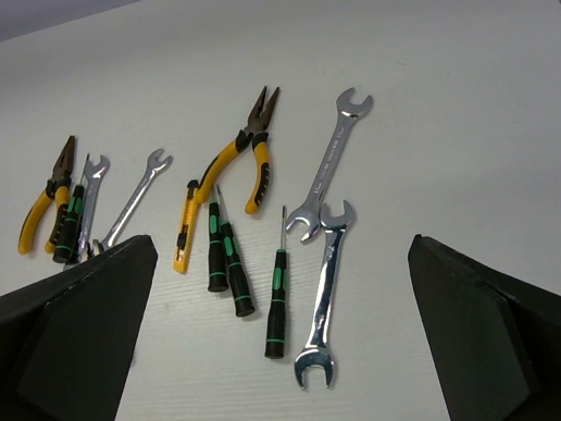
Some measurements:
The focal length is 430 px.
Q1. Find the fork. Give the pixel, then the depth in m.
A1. Not in this picture.

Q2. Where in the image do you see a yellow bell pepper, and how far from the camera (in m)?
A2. Can't see any yellow bell pepper.

